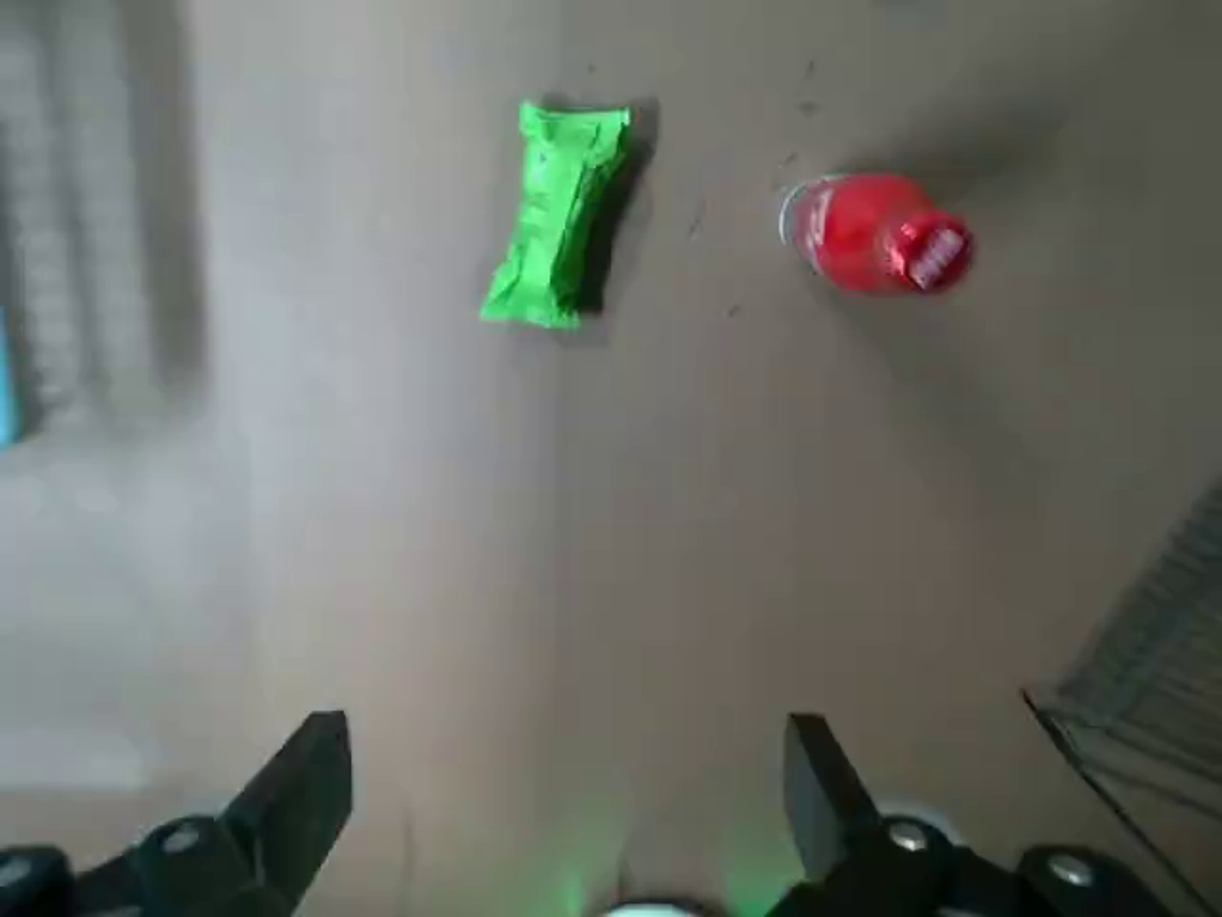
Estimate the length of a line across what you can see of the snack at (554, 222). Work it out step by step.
Actual size ~ 11.8 cm
Edges: (535, 325), (577, 109)
Size in pixels = sqrt((577 - 535)**2 + (325 - 109)**2) = 220 px
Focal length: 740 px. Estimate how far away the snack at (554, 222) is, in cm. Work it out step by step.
Depth = focal length * actual size / size in pixels = 740 * 11.8 / 220 = 39.7 cm
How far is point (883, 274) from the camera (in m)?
0.27
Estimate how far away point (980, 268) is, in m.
0.43
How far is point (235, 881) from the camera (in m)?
0.08
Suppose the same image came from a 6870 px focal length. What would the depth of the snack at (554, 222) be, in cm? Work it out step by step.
Depth = focal length * actual size / size in pixels = 6870 * 11.8 / 220 = 368.5 cm
